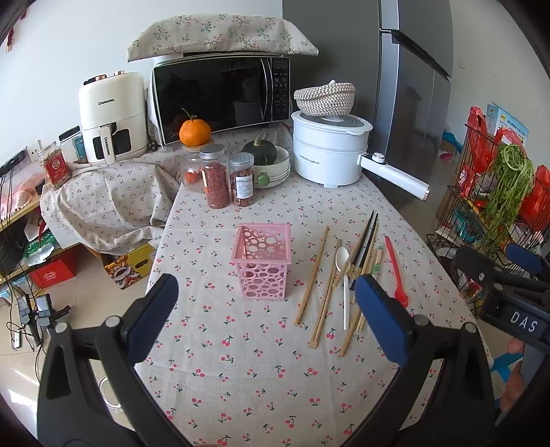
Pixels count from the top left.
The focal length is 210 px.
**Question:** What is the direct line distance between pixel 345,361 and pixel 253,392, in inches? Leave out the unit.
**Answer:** 5.1

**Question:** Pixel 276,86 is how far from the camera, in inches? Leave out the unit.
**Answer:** 24.1

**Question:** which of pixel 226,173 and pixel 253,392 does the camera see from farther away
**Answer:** pixel 226,173

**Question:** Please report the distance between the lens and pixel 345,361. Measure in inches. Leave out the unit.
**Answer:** 8.9

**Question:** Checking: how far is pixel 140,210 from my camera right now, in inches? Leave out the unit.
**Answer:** 24.2

